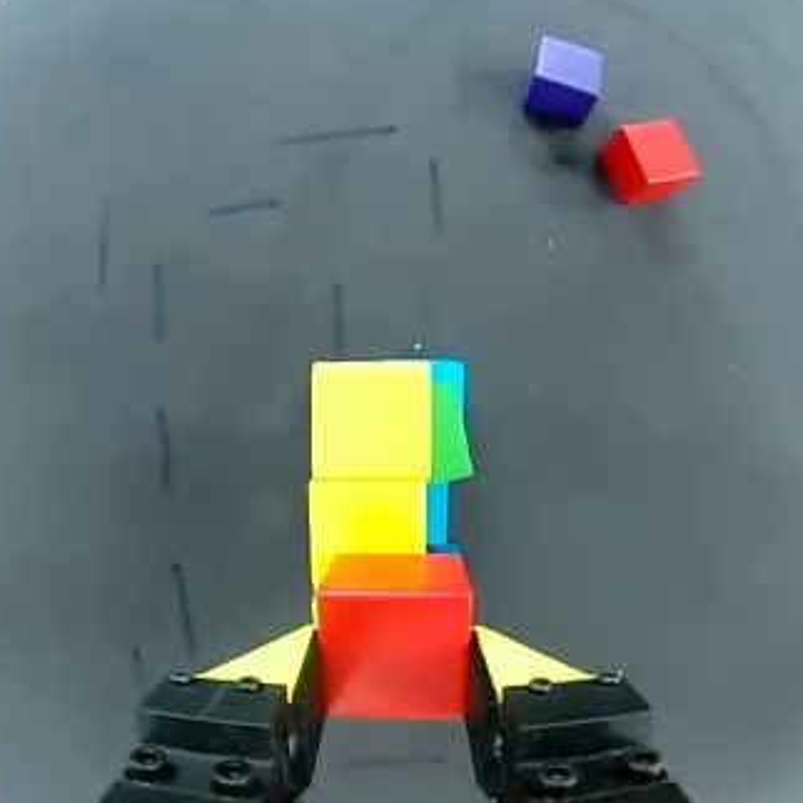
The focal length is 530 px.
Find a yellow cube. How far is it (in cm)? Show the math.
Pixel: (372, 405)
Endpoints: (312, 421), (430, 421)
Size in pixels = 430 − 312 = 118 px
Real size ≈ 3.0 cm
Distance = focal length × real size ÷ size in pixels = 530 × 3.0 ÷ 118 = 13.5 cm
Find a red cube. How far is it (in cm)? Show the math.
Pixel: (395, 612)
Endpoints: (317, 635), (470, 635)
Size in pixels = 470 − 317 = 153 px
Real size ≈ 3.1 cm
Distance = focal length × real size ÷ size in pixels = 530 × 3.1 ÷ 153 = 10.7 cm
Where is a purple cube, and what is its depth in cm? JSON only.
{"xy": [564, 86], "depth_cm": 18.6}
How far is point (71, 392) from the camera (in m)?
0.224
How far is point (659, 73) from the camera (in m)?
0.214
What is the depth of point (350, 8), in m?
0.217
